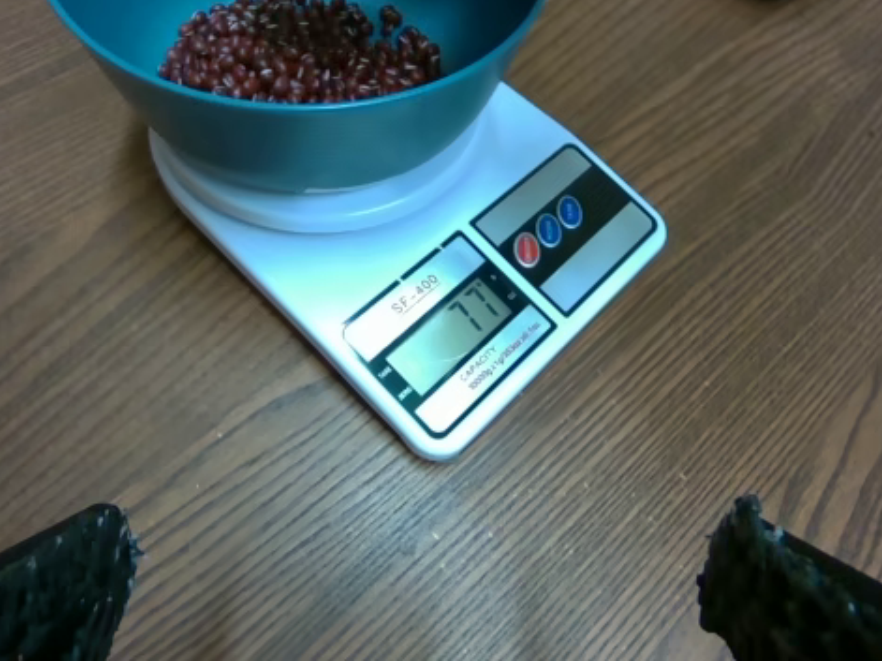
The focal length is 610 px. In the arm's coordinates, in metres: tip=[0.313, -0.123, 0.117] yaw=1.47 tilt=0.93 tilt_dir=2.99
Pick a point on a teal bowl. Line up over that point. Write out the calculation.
Teal bowl: pixel (281, 146)
Where the gripper would land: (402, 592)
Gap right in the picture ≈ -0.043 m
Gap up in the picture ≈ 0.117 m
Picture right, in the arm's axes = (cos(yaw), sin(yaw)) = (cos(1.47), sin(1.47)) = (0.101, 0.995)
Picture up, in the arm's axes = (-sin(yaw), cos(yaw)) = (-0.995, 0.101)
Move = gap right * picture right + gap up * picture up = -0.043 * (0.101, 0.995) + 0.117 * (-0.995, 0.101) = (-0.121, -0.031) m
Goal = tip + move = (0.313, -0.123) + (-0.121, -0.031) = (0.192, -0.154) m
Length of the move = sqrt((-0.121)^2 + (-0.031)^2) = 0.125 m
Lined up already (within 0.02 m)? 0.125 >= 0.02, so no
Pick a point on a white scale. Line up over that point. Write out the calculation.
White scale: pixel (442, 270)
Where the gripper would land: (402, 592)
Gap right in the picture ≈ 0.011 m
Gap up in the picture ≈ 0.117 m
Picture right, in the arm's axes = (cos(yaw), sin(yaw)) = (cos(1.47), sin(1.47)) = (0.101, 0.995)
Picture up, in the arm's axes = (-sin(yaw), cos(yaw)) = (-0.995, 0.101)
Move = gap right * picture right + gap up * picture up = 0.011 * (0.101, 0.995) + 0.117 * (-0.995, 0.101) = (-0.115, 0.023) m
Goal = tip + move = (0.313, -0.123) + (-0.115, 0.023) = (0.198, -0.100) m
Length of the move = sqrt((-0.115)^2 + 0.023^2) = 0.117 m
Lined up already (within 0.02 m)? 0.117 >= 0.02, so no
